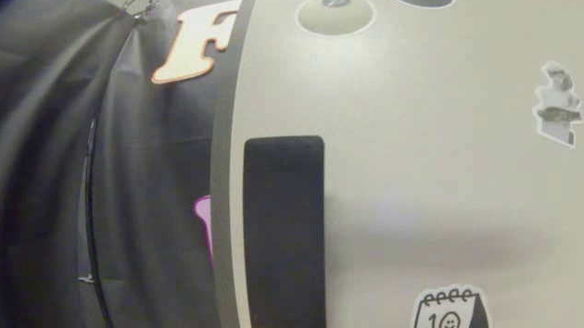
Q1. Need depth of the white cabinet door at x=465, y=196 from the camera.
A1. Roughly 12.4 centimeters from the viewpoint.

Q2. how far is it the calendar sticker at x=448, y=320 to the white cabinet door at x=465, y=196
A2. It comes to 7.0 centimeters.

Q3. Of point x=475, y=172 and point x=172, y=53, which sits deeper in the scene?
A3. The farther one is point x=172, y=53.

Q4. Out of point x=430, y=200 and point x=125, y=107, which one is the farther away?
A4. The more distant is point x=125, y=107.

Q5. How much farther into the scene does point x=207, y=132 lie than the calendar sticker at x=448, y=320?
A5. That's about 59.2 centimeters.

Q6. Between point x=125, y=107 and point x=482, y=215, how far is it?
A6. Somewhere around 91.4 centimeters.

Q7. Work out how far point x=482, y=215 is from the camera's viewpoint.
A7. It's roughly 12.1 centimeters from the lens.

